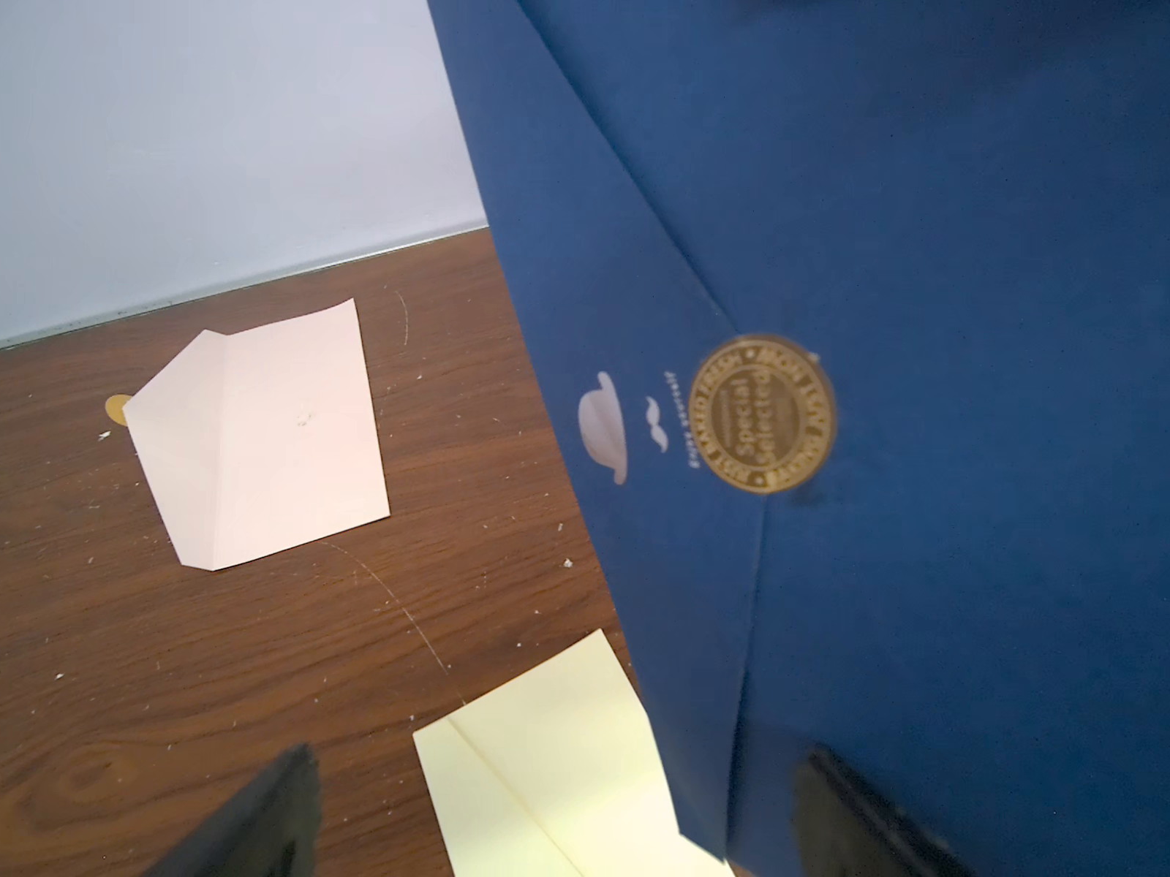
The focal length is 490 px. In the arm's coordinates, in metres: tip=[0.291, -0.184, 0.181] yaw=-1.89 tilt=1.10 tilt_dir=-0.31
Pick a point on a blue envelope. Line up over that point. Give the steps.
Blue envelope: pixel (942, 190)
Where the gripper would land: (558, 820)
Offset right in the image: about 0.042 m
Offset up in the image: about 0.037 m
Image right, in the arm's axes = (cos(yaw), sin(yaw)) = (cos(-1.89), sin(-1.89)) = (-0.314, -0.949)
Image up, in the arm's axes = (-sin(yaw), cos(yaw)) = (0.949, -0.314)
Move = offset right * image right + offset up * image up = 0.042 * (-0.314, -0.949) + 0.037 * (0.949, -0.314) = (0.022, -0.051) m
Target = tip + move = (0.291, -0.184) + (0.022, -0.051) = (0.313, -0.235) m
Length of the move = sqrt(0.022^2 + (-0.051)^2) = 0.056 m
Already lined up (within 0.02 m)? 0.056 >= 0.02, so no
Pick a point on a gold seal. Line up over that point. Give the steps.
Gold seal: pixel (763, 412)
Where the gripper would land: (558, 820)
Offset right in the image: about 0.033 m
Offset up in the image: about 0.034 m
Image right, in the arm's axes = (cos(yaw), sin(yaw)) = (cos(-1.89), sin(-1.89)) = (-0.314, -0.949)
Image up, in the arm's axes = (-sin(yaw), cos(yaw)) = (0.949, -0.314)
Move = offset right * image right + offset up * image up = 0.033 * (-0.314, -0.949) + 0.034 * (0.949, -0.314) = (0.022, -0.042) m
Target = tip + move = (0.291, -0.184) + (0.022, -0.042) = (0.313, -0.226) m
Length of the move = sqrt(0.022^2 + (-0.042)^2) = 0.047 m
Already lined up (within 0.02 m)? 0.047 >= 0.02, so no
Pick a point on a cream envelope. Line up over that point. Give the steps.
Cream envelope: pixel (251, 424)
Where the gripper would land: (558, 820)
Offset right in the image: about -0.226 m
Offset up in the image: about 0.233 m
Image right, in the arm's axes = (cos(yaw), sin(yaw)) = (cos(-1.89), sin(-1.89)) = (-0.314, -0.949)
Image up, in the arm's axes = (-sin(yaw), cos(yaw)) = (0.949, -0.314)
Move = offset right * image right + offset up * image up = -0.226 * (-0.314, -0.949) + 0.233 * (0.949, -0.314) = (0.292, 0.141) m
Target = tip + move = (0.291, -0.184) + (0.292, 0.141) = (0.583, -0.043) m
Length of the move = sqrt(0.292^2 + 0.141^2) = 0.324 m
Already lined up (within 0.02 m)? 0.324 >= 0.02, so no
